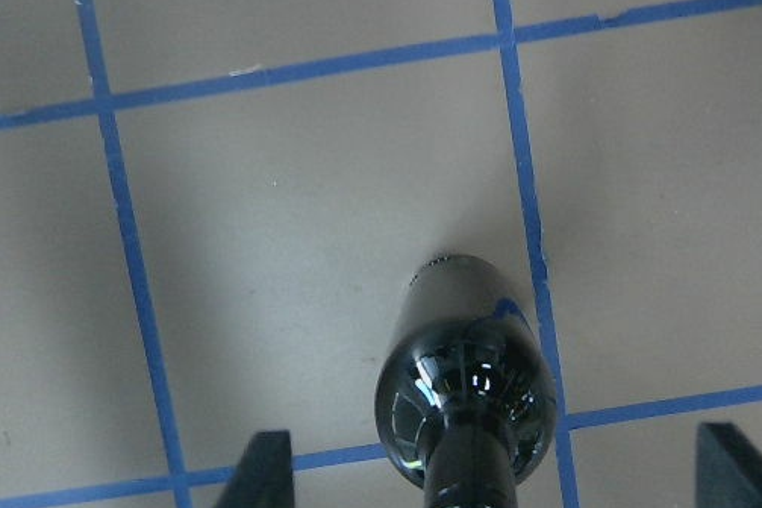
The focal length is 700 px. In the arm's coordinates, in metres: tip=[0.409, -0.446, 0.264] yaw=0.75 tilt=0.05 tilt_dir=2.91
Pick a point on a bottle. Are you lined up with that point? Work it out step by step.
Bottle: at (465, 376)
Where the gripper would land: (478, 325)
Error right in the image ≈ -0.005 m
Error up in the image ≈ -0.016 m
Image right, in the arm's axes = (cos(yaw), sin(yaw)) = (cos(0.75), sin(0.75)) = (0.732, 0.682)
Image up, in the arm's axes = (-sin(yaw), cos(yaw)) = (-0.682, 0.732)
Move = error right · image right + error up · image up = -0.005 · (0.732, 0.682) + (-0.016) · (-0.682, 0.732) = (0.007, -0.015) m
Target = tip + move = (0.409, -0.446) + (0.007, -0.015) = (0.416, -0.461) m
Length of the move = √(0.007² + (-0.015)²) = 0.017 m
Lined up (within 0.02 m)? 0.017 < 0.02, so yes
